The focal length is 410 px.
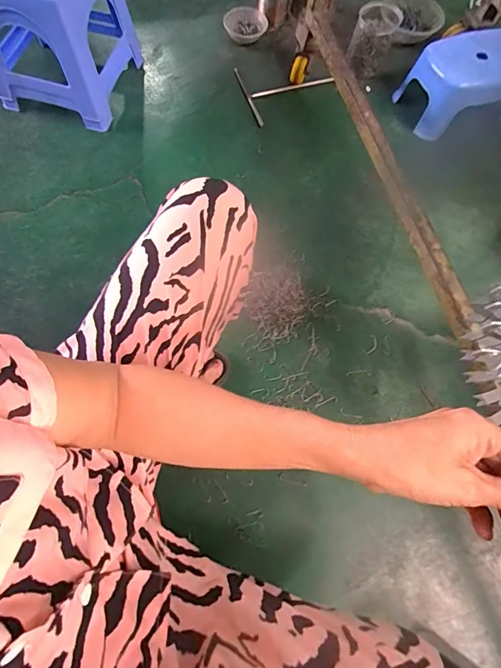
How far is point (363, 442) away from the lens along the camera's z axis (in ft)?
0.978

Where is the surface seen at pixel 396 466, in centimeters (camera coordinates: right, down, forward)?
(9.4, 8.2, 28.7)

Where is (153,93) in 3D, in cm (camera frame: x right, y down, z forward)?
(-24.6, -61.5, 93.8)

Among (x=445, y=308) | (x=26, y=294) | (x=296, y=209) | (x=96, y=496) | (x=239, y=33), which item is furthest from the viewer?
(x=239, y=33)

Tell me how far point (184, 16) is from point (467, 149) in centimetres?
84.6

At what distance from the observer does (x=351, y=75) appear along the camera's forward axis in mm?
776

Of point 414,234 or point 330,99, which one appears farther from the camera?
point 330,99

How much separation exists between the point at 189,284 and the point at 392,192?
490mm

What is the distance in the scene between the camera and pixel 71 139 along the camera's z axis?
0.852 m

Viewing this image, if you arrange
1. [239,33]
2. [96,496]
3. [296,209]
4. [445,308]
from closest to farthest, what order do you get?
[96,496] < [445,308] < [296,209] < [239,33]

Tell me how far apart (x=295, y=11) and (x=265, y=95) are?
1.039ft

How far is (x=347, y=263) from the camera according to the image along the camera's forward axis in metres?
0.843

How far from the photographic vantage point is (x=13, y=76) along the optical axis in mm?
771

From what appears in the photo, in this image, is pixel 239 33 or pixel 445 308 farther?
pixel 239 33

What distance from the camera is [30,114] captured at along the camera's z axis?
0.865 metres

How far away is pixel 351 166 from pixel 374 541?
2.421 feet

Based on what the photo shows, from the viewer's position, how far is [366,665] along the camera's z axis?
43.1cm

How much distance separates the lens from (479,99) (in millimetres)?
874

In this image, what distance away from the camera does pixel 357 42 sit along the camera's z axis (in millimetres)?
952

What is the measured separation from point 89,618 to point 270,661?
0.629 feet

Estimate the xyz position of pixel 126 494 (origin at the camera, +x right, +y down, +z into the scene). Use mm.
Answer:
(-132, 164, 449)

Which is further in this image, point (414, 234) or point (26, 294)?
point (26, 294)

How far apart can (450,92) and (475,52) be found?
0.360ft
